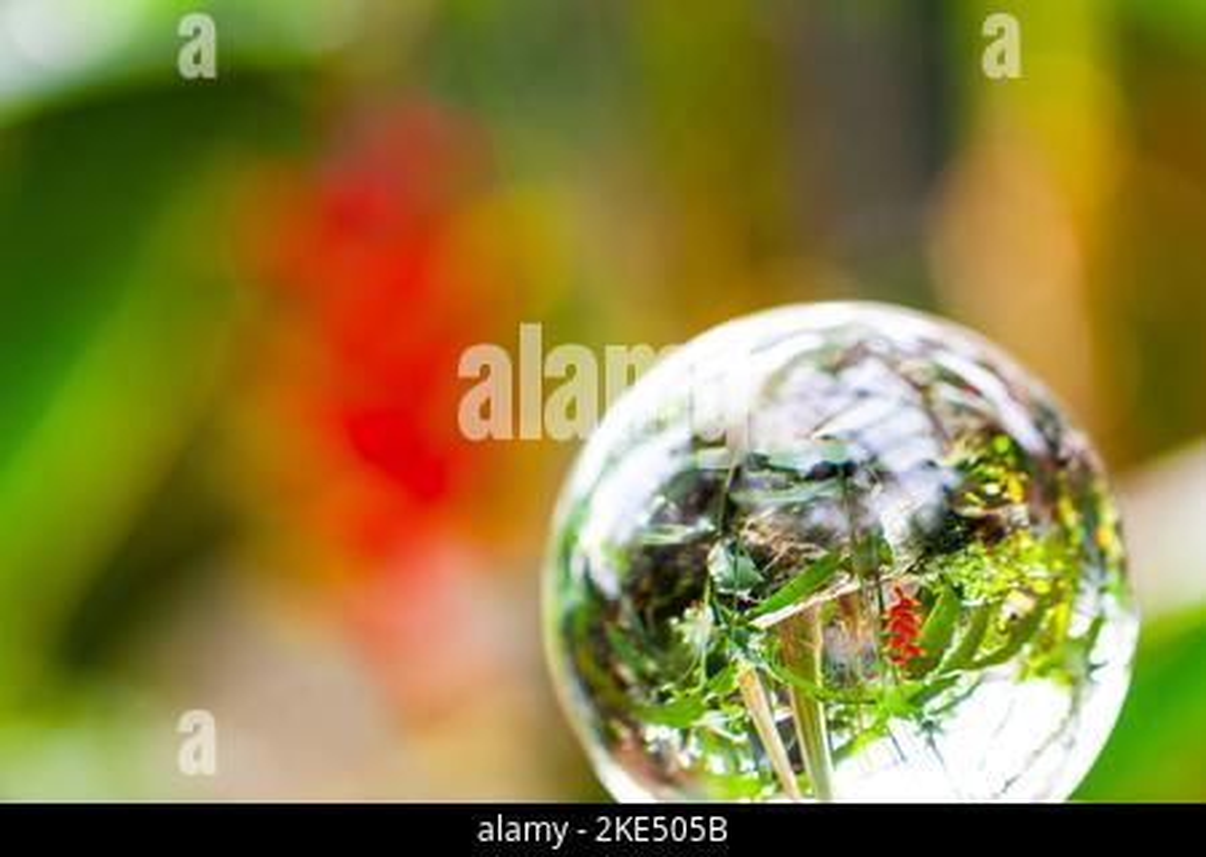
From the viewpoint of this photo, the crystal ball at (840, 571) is 41 centimetres away.
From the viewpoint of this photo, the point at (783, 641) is 40 centimetres away.
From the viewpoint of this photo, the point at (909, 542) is 41 centimetres away.
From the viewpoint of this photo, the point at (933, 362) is 43 centimetres away.
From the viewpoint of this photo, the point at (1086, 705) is 42 centimetres away.
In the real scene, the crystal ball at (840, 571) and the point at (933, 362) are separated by 4 centimetres, point to point.
